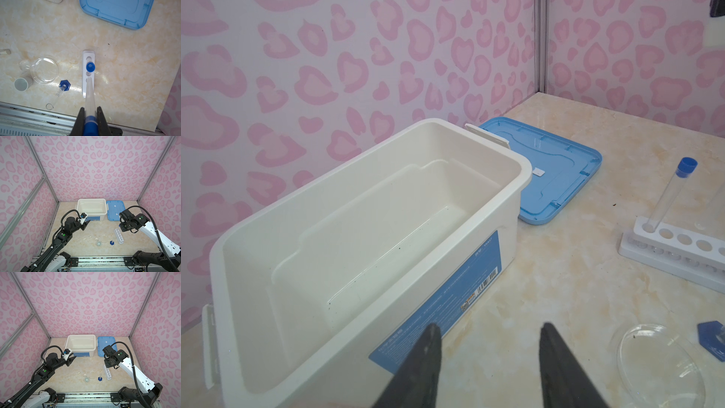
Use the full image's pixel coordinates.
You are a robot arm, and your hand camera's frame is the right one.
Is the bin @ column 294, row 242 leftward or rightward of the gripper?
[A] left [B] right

A

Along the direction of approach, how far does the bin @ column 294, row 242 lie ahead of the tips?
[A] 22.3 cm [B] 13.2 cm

A

